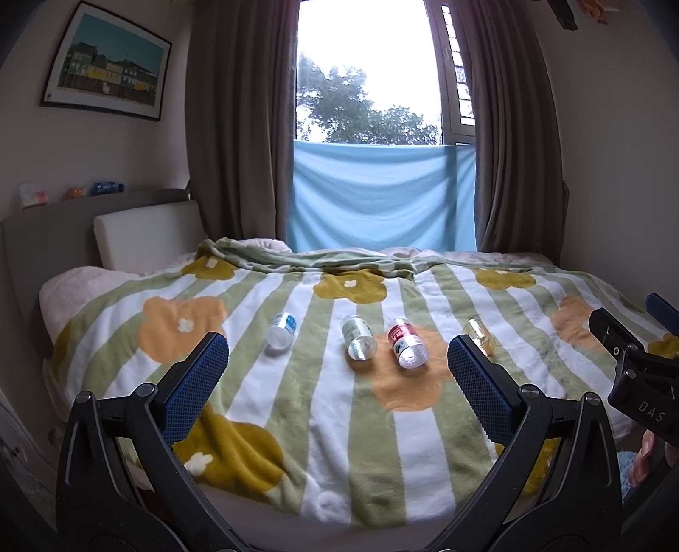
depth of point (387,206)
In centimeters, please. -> Measured from the camera, point (387,206) is 140.5 cm away.
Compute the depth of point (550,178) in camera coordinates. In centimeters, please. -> The range from the camera to point (550,178) is 108.5 cm.
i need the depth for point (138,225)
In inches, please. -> Point (138,225) has a depth from the camera of 32.8 in.
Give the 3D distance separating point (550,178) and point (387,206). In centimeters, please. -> Going straight from point (550,178) to point (387,206) covers 101.3 cm.
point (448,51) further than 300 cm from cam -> Nope.
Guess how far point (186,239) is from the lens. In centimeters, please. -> Point (186,239) appears at a camera distance of 113.8 cm.
